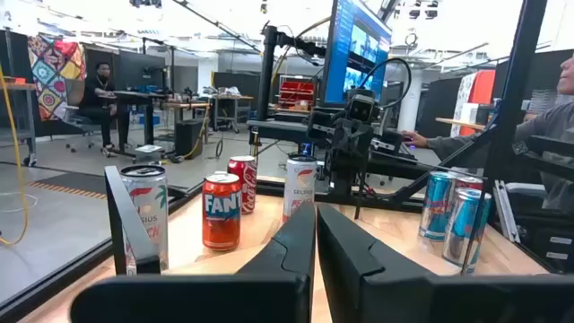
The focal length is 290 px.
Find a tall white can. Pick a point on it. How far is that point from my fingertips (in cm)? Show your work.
Where the fingertips would meet: pixel (316, 215), depth ≈ 11.0 cm
Tall white can: pixel (301, 164), depth ≈ 51.5 cm
Forward = object depth - fingertip depth = 51.5 - 11.0 = 40.5 cm
Right of the fingertips ≈ 1.1 cm
Down from the fingertips ≈ -1.8 cm
Straight-line distance = √(forward² + right² + down²) = √(40.5² + 1.1² + (-1.8)²) = 40.6 cm
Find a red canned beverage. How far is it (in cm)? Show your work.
Location: (242, 166)
Edges: (242, 156), (242, 213)
Span in the image = 213 - 156 = 57 px
Real span ≈ 12.4 cm
Distance from the camera = focal length × real span / span in the image = 290 × 12.4 / 57 = 63.1 cm
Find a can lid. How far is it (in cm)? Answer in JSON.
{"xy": [140, 170], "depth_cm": 37.4}
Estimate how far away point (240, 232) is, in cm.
56.0
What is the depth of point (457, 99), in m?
3.41
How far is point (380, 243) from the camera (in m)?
0.07
